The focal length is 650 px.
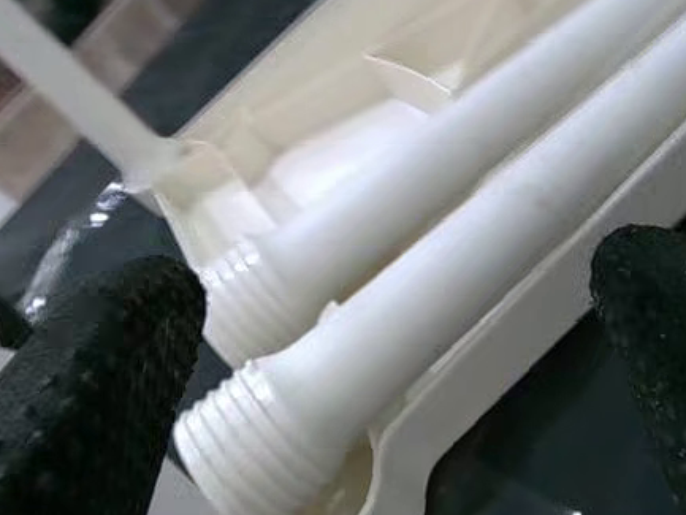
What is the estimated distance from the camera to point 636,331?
89 mm

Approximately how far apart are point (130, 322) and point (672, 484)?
0.071m

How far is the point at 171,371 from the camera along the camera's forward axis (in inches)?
3.48

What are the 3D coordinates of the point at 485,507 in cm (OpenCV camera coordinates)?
(4.5, 7.9, 20.7)

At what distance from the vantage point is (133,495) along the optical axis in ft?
0.249

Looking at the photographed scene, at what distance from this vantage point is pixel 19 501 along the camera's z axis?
59 millimetres

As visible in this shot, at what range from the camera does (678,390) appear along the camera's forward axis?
0.079 m

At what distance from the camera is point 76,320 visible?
0.076 metres

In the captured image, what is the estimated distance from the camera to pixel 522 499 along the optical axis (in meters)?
0.201

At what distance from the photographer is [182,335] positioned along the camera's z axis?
94mm

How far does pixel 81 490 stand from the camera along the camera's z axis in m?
0.066

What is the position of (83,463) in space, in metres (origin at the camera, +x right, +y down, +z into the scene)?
(-0.026, 0.020, 0.065)

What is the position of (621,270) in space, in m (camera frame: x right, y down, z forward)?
(0.040, 0.002, 0.092)
